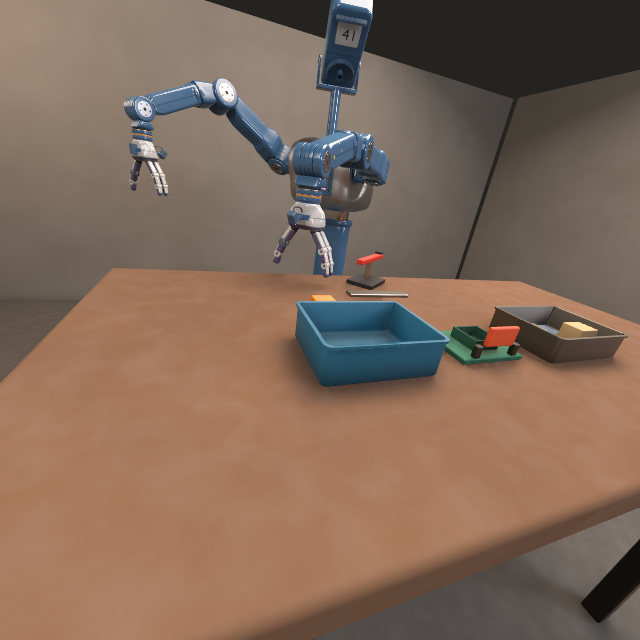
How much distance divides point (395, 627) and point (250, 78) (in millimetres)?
2835

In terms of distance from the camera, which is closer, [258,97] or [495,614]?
[495,614]

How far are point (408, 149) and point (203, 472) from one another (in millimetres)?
2958

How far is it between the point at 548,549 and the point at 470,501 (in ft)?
3.90

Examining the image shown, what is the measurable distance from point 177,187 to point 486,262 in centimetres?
284.1

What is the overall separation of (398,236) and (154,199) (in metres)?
2.10

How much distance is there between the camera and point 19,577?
17.4 cm

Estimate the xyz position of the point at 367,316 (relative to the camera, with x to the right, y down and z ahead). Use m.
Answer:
(0.082, -0.006, 0.518)

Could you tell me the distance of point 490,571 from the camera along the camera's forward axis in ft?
3.08

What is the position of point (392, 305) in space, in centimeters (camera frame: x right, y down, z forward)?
(12.7, -2.5, 52.4)

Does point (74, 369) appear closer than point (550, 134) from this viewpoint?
Yes

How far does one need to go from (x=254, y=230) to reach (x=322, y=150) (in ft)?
6.43

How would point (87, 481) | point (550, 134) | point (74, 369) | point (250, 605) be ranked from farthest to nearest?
point (550, 134)
point (74, 369)
point (87, 481)
point (250, 605)

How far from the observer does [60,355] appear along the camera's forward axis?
1.200 ft

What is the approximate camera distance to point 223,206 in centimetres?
232.1

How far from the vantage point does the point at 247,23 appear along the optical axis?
6.284 feet

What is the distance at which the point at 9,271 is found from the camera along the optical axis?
2.07m

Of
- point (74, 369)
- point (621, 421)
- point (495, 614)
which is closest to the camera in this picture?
point (74, 369)

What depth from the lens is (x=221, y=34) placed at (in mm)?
1899

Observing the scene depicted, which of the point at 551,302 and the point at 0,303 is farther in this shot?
the point at 0,303

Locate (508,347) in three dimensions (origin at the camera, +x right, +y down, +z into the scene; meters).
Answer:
(0.336, 0.049, 0.533)

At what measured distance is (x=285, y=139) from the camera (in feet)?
7.41

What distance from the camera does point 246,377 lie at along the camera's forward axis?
0.37 metres
